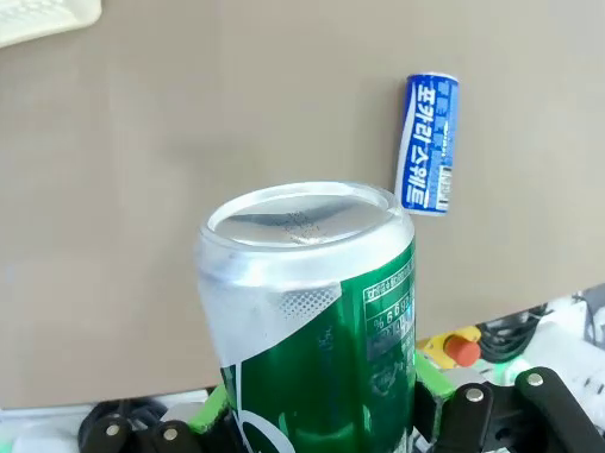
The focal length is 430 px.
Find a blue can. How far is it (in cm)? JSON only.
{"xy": [428, 143], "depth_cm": 38.0}
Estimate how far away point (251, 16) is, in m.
0.37
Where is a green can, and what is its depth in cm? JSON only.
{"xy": [318, 345], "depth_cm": 9.2}
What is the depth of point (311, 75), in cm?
39.1
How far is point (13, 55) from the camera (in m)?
0.32
